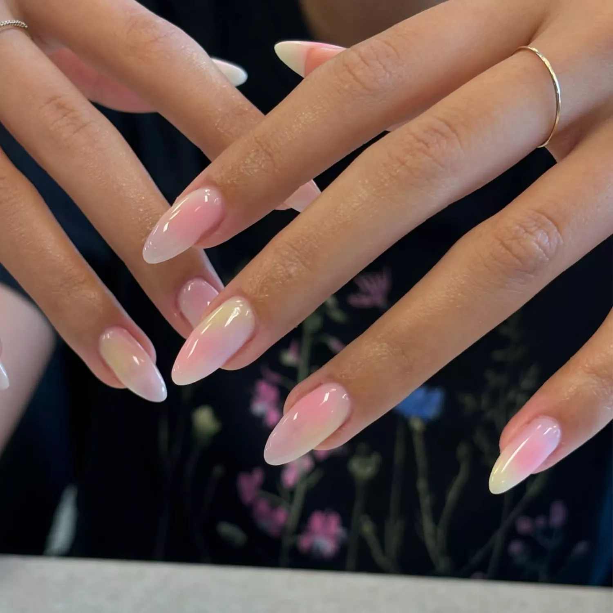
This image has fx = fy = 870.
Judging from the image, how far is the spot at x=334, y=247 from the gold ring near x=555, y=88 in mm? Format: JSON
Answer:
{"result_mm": 52}
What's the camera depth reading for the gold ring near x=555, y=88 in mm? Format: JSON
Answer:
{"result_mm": 160}
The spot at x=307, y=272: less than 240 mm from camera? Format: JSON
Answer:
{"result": true}
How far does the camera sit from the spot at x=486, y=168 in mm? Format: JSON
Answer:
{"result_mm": 160}
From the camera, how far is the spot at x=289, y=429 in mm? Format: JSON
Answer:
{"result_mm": 152}
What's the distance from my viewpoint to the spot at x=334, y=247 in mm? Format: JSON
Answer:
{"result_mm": 151}
